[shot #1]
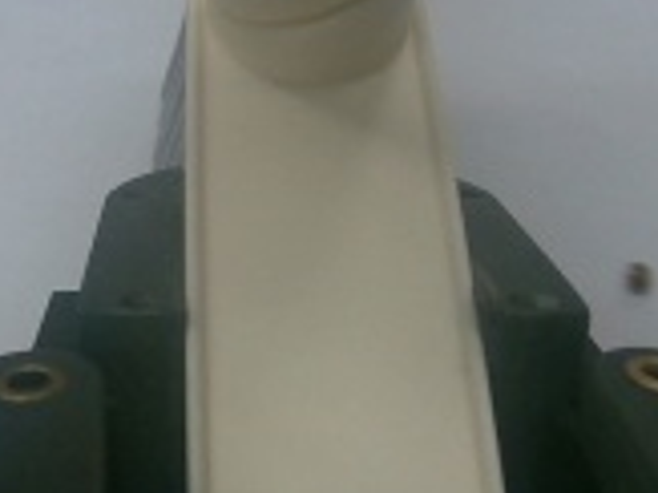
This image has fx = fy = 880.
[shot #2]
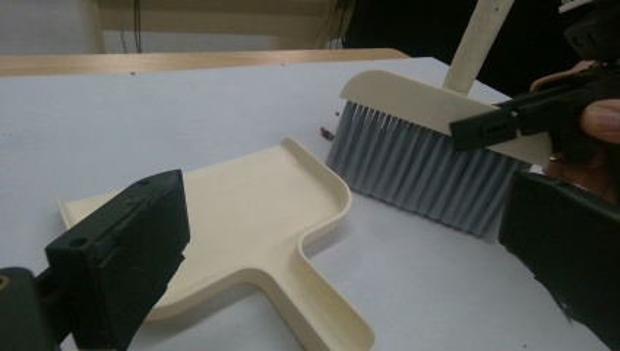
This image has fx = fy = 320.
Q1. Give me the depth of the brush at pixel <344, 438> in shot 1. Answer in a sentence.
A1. Seen from the camera, the brush at pixel <344, 438> in shot 1 lies at a depth of 75 mm.

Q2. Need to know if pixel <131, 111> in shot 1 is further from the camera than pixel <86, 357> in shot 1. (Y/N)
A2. Y.

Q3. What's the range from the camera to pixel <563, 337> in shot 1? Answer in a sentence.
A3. The estimated depth of pixel <563, 337> in shot 1 from the camera is 82 mm.

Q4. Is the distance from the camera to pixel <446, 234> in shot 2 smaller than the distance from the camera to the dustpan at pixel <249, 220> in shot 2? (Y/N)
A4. N.

